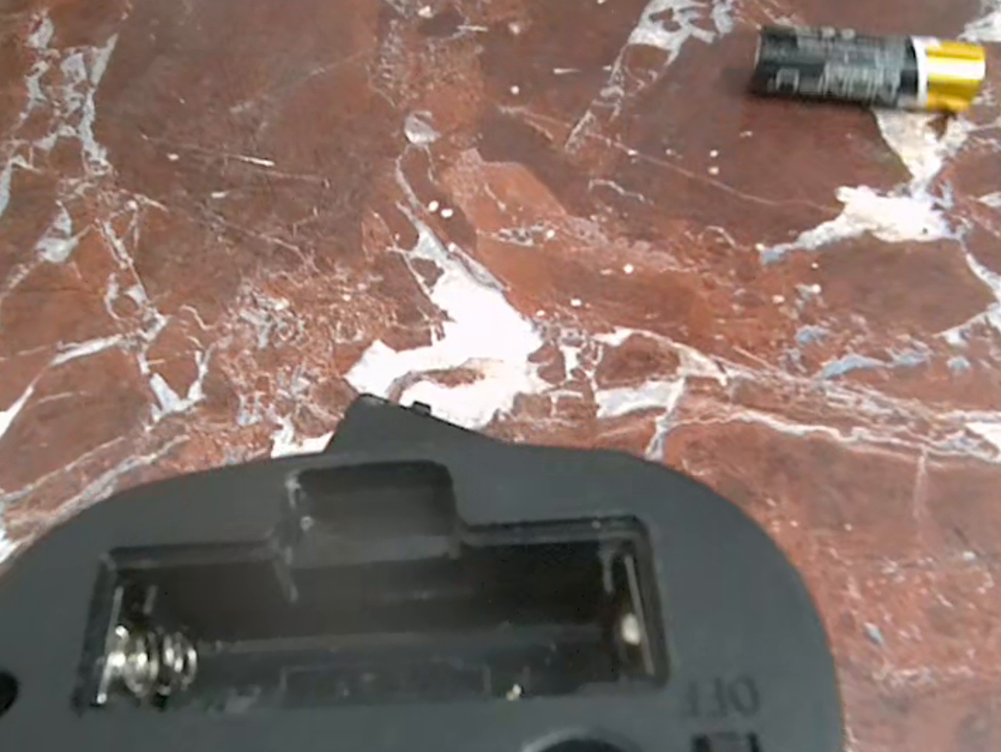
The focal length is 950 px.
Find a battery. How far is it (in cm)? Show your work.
Position in the image: (908, 72)
Edge pixels: (755, 58), (983, 79)
Apparent size = sqrt((983 - 755)^2 + (79 - 58)^2) = 229 px
Real size: about 5.0 cm
Distance = focal length * real size / apparent size = 950 * 5.0 / 229 = 20.7 cm
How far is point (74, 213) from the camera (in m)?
0.22
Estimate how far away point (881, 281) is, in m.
0.19
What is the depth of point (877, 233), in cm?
20.2
